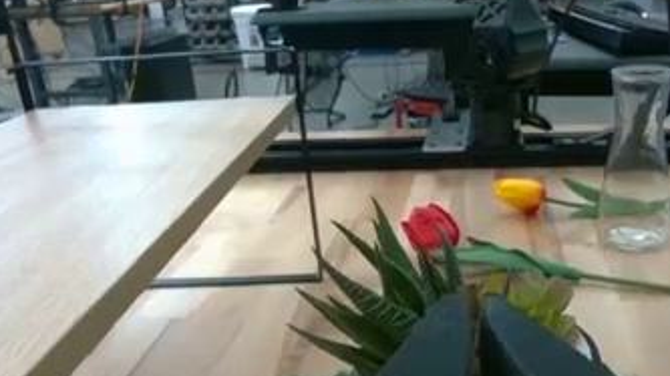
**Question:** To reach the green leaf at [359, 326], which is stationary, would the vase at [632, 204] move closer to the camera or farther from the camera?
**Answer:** Closer

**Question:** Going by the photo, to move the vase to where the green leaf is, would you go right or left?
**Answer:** Left

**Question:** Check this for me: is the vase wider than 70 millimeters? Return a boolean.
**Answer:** False

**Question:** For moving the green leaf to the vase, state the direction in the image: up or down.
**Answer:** Up

